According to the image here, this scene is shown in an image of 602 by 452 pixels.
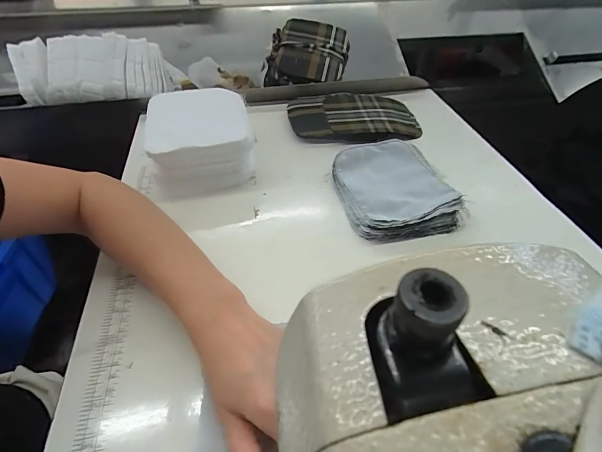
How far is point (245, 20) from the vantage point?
2.926 ft

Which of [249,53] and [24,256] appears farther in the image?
[249,53]

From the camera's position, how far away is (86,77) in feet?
1.799

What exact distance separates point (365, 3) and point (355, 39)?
5.22 inches

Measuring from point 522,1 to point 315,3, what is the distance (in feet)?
2.203

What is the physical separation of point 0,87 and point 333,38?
0.720 meters

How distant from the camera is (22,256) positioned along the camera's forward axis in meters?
0.697

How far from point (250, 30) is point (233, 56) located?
97 millimetres

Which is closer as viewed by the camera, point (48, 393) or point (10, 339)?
point (48, 393)

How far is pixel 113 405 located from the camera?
0.249 m

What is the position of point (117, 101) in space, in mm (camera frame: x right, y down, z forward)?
(-303, -205, 550)

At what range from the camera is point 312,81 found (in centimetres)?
60.8

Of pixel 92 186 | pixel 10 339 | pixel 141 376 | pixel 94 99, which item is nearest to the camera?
pixel 141 376

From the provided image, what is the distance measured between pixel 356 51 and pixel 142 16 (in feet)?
1.869

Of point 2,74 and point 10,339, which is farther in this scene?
point 2,74

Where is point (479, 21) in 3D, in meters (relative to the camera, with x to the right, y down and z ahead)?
(0.510, -0.582, 0.933)

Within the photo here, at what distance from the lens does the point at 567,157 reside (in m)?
1.147

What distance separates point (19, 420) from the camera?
379mm

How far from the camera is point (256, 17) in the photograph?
0.903m

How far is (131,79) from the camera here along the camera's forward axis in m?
0.561

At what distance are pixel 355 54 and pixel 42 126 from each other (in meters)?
0.779

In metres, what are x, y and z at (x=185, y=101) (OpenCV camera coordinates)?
(-0.166, -0.180, 0.478)

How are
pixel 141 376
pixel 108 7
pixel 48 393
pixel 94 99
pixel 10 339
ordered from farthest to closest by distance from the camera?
1. pixel 108 7
2. pixel 10 339
3. pixel 94 99
4. pixel 48 393
5. pixel 141 376
